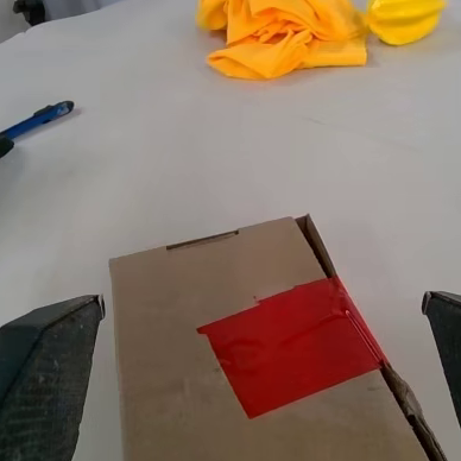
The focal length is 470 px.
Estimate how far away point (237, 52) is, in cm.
48.6
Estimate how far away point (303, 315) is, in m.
0.175
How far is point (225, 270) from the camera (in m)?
0.200
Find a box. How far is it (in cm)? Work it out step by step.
Location: (276, 384)
Opposite edges: (122, 406), (406, 387)
Size in the image = sqrt((406 - 122)**2 + (406 - 387)**2) = 285 px
Physical size ~ 9.1 cm
Depth = focal length * physical size / size in the image = 470 * 9.1 / 285 = 15.0 cm
